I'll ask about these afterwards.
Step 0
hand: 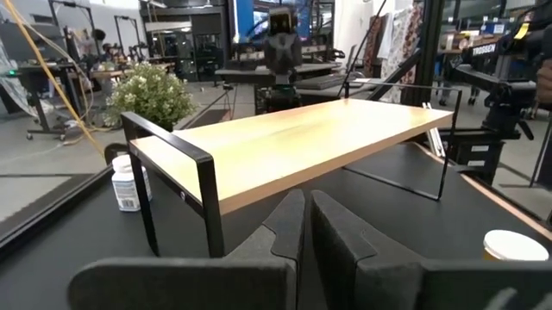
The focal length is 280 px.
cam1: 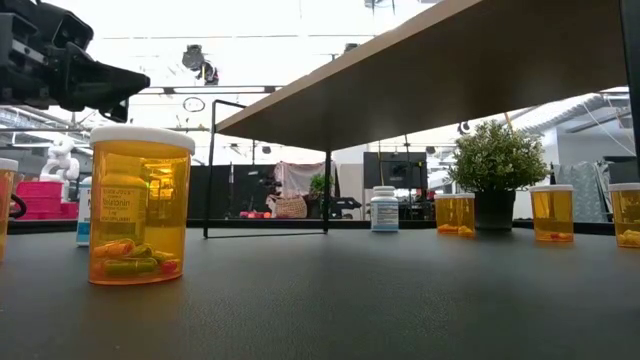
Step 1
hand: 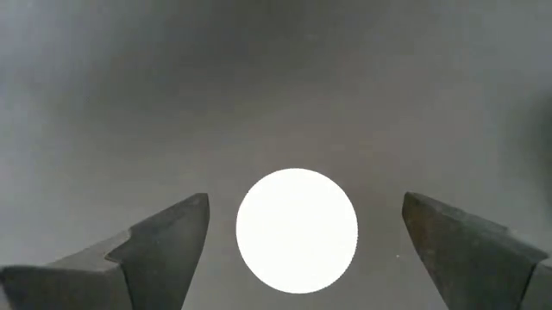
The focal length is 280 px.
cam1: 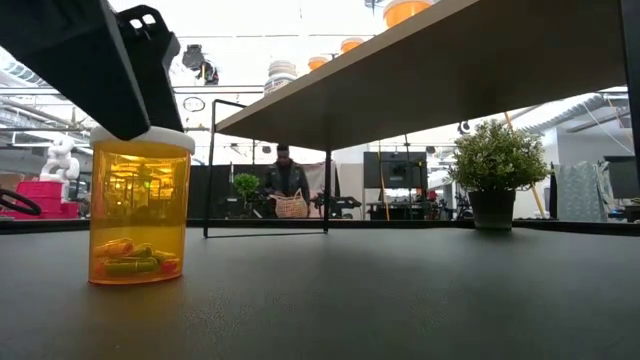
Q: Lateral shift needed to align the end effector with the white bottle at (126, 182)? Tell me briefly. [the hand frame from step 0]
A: 0.249 m to the left to line up with the white bottle at (126, 182).
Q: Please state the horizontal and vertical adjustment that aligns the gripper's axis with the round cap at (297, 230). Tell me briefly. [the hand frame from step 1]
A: Correction is 0.003 m to the left and 0.005 m down.
